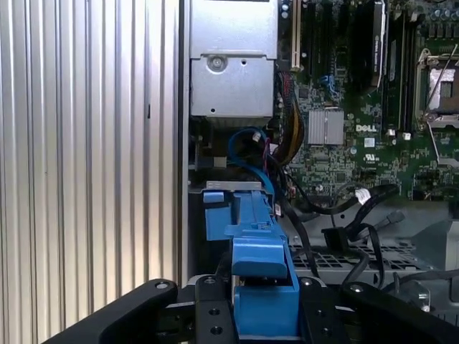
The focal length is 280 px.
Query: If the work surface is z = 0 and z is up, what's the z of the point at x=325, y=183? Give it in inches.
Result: It's 1.1 inches up.
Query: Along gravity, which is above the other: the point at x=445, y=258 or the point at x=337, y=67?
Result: It's the point at x=445, y=258.
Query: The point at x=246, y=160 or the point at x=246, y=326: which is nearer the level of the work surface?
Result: The point at x=246, y=160 is lower.
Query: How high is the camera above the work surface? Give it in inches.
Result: The camera is at 15.3 inches.
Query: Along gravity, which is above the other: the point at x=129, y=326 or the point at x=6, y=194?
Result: It's the point at x=129, y=326.
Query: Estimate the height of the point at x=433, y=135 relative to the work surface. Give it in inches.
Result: It's 1.3 inches up.
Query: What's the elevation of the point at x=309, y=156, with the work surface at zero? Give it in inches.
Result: Its height is 1.2 inches.
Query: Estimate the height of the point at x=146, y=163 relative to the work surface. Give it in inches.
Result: Its height is 0.0 inches.
